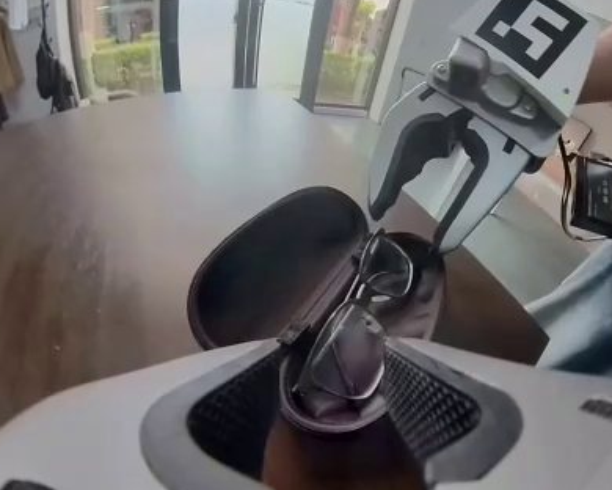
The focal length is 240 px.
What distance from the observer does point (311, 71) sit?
2133mm

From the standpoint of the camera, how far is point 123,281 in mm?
159

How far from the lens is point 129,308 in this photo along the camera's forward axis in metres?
0.15

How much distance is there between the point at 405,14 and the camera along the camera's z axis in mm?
1667

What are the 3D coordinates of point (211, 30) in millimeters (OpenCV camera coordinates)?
(-921, -1912, 1619)

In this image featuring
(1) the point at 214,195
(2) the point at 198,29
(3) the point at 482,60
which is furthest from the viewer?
(2) the point at 198,29

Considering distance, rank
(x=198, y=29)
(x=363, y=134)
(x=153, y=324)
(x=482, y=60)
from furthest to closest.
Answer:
1. (x=363, y=134)
2. (x=198, y=29)
3. (x=153, y=324)
4. (x=482, y=60)

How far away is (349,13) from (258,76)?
1.16 m

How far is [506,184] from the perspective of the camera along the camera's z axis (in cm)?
12.5

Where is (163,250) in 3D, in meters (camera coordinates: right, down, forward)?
(-0.116, 0.006, 0.182)

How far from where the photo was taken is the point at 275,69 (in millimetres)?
2072

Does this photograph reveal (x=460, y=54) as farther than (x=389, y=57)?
No

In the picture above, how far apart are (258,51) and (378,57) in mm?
1364

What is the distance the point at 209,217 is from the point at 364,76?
9.842 ft

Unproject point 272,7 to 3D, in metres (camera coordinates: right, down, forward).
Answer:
(-0.372, -2.167, 1.583)

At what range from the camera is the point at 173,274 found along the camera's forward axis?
17.1cm

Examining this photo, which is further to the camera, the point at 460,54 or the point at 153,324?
the point at 153,324

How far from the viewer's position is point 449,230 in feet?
0.49

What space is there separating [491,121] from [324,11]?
8.720 feet

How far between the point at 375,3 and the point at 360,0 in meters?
0.20

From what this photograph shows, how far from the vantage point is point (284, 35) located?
1820 millimetres

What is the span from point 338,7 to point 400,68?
0.95 metres

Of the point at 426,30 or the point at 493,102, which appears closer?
the point at 493,102
